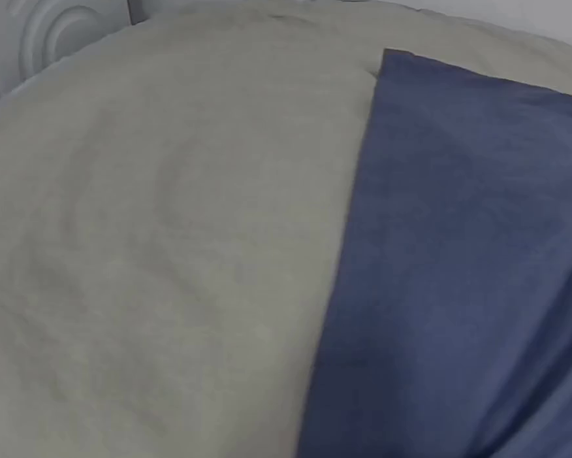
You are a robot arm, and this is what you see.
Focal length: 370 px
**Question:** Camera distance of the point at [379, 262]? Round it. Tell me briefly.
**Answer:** 18 cm.

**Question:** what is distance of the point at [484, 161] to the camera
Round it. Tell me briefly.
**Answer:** Somewhere near 23 cm.

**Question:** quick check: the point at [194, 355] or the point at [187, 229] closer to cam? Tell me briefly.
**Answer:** The point at [194, 355] is closer to the camera.

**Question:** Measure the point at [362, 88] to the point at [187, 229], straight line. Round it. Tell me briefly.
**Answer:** Straight line: 23 cm.

